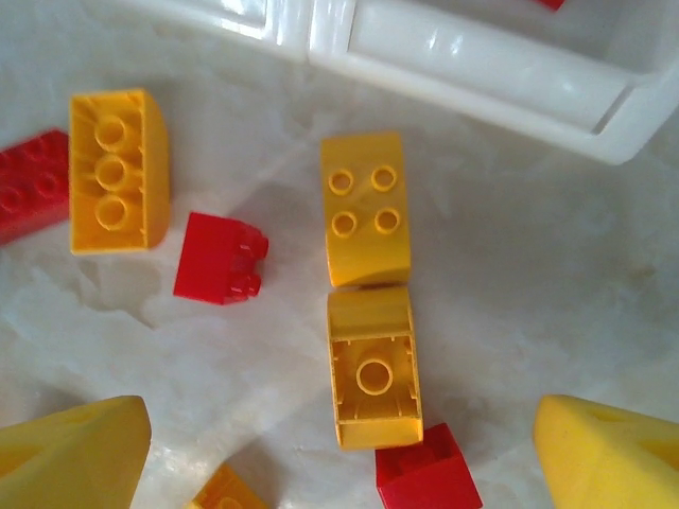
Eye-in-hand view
### To get rid of the red lego seen at (34, 167) with a single half-width crop, which side should I cut away, right or left?
(A) right (B) left
(B) left

### Which direction, right or left, in the camera's frame, would you tell someone to slide the red lego seen at (34, 167) so it sits level with the gripper side to side?
(A) left (B) right
(B) right

